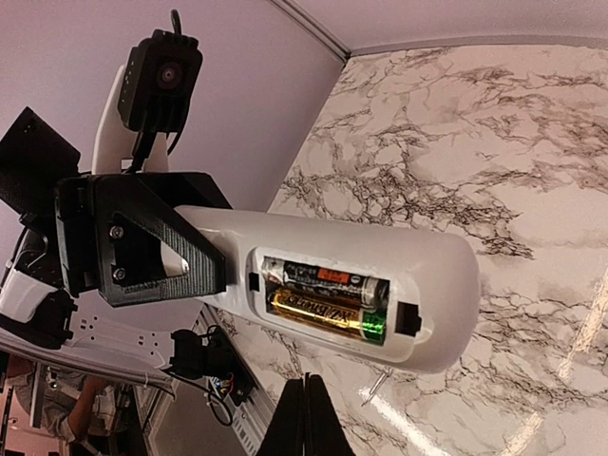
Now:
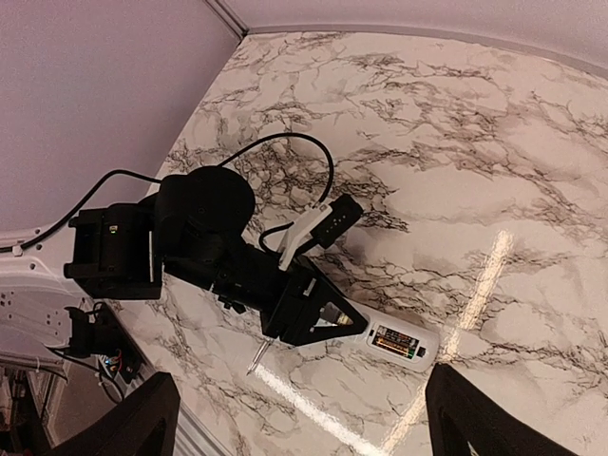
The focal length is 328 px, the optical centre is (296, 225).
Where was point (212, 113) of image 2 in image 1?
[325, 139]
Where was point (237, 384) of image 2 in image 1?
[350, 414]
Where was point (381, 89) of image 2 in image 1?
[495, 105]
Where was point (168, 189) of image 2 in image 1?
moved
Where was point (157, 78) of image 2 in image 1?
[266, 106]
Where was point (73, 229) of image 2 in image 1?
moved
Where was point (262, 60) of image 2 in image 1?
[370, 82]
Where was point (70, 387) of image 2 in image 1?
[176, 403]
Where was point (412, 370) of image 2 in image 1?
[532, 407]
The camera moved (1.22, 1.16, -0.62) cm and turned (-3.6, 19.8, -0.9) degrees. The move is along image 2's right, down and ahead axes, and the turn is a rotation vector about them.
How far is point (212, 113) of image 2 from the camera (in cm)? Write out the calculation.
Same point in image 1: (325, 139)
Lens distortion: too large to triangulate
Depth by eye ≈ 65.1 cm
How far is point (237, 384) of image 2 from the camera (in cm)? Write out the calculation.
Same point in image 1: (350, 414)
Lens distortion: too large to triangulate
Depth by eye ≈ 41.4 cm
